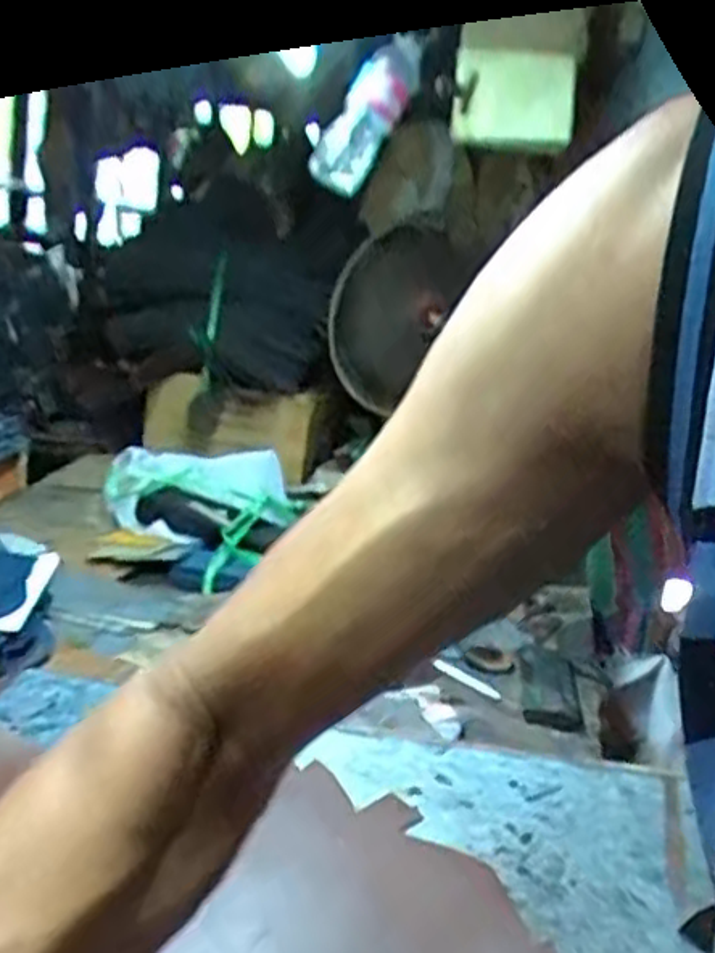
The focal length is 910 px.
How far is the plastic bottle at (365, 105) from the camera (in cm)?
112.2
